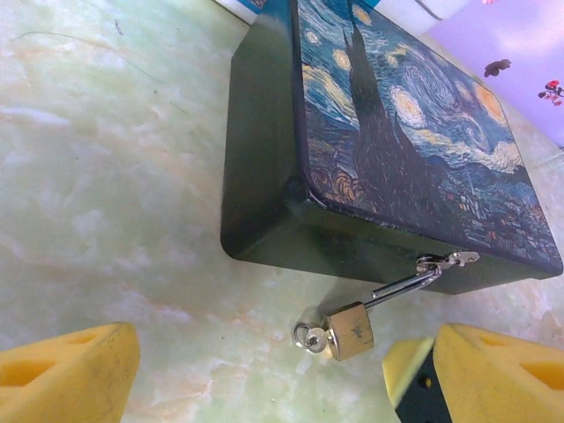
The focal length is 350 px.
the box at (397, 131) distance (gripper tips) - 0.144 meters
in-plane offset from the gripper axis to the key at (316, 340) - right: 0.019 meters / down: 0.104 meters
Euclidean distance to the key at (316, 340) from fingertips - 0.133 meters
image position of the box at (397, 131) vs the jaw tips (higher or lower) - higher
